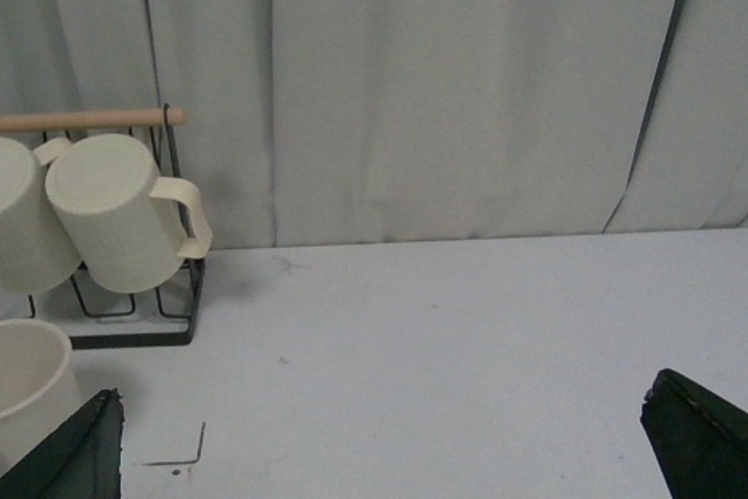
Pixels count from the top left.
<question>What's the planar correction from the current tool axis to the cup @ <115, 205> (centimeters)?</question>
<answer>It's 13.5 cm to the left and 11.6 cm down.</answer>
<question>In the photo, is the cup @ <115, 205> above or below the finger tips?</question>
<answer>In the photo, the cup @ <115, 205> is above the finger tips.</answer>
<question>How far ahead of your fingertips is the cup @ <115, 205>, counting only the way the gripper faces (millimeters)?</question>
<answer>303 mm or so.</answer>
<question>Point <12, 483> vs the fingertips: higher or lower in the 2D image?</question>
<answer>In the 2D image, point <12, 483> appears lower than the fingertips.</answer>
